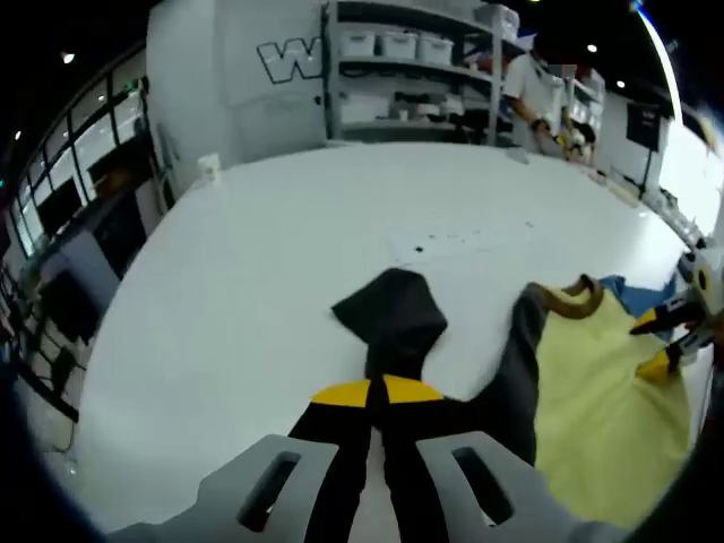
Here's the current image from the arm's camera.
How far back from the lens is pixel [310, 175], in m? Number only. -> 0.44
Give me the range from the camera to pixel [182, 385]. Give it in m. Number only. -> 0.14
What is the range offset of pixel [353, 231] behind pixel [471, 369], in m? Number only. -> 0.13
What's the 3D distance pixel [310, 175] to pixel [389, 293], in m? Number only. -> 0.36
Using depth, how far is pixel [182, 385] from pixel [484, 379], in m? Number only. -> 0.25
